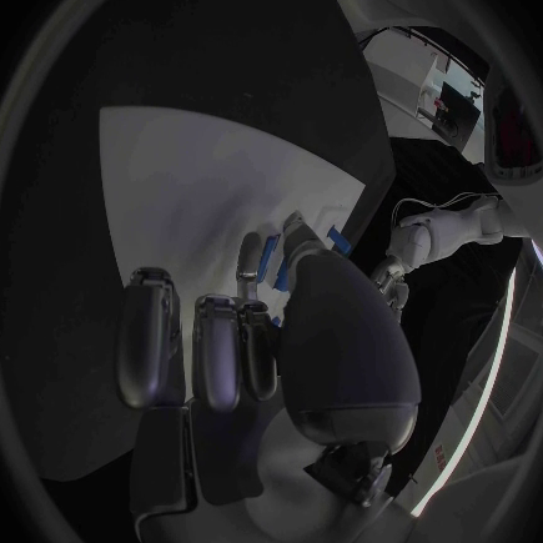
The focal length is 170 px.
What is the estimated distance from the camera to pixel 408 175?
91.6 centimetres

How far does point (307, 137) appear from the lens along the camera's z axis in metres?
0.139

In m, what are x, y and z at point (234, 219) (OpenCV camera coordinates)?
(-0.031, -0.035, 0.136)

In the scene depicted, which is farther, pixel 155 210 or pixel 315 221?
pixel 315 221

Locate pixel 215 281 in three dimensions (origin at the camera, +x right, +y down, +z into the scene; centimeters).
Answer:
(-5.6, 0.8, 16.4)

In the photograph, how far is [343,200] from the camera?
0.927 ft

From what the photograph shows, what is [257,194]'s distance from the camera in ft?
0.456

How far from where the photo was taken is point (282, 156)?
133mm

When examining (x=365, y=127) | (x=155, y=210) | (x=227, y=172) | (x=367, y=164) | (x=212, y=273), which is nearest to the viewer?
(x=155, y=210)

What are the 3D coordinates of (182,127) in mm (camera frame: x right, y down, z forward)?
(-47, -62, 71)

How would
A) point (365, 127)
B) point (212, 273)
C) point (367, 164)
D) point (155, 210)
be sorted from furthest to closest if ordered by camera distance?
point (367, 164), point (365, 127), point (212, 273), point (155, 210)

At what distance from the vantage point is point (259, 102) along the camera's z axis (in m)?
0.091

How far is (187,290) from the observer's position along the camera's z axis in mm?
141

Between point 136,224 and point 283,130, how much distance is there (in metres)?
0.118

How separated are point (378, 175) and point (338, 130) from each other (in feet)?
1.015

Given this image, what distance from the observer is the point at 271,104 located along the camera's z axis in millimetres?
97

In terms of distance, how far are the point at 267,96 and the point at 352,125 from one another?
14.6 centimetres

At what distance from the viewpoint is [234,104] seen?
3.21 inches

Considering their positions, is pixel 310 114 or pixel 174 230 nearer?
pixel 174 230

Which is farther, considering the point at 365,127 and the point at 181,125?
the point at 365,127

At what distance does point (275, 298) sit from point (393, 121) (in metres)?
1.638

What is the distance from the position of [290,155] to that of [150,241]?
12.5cm
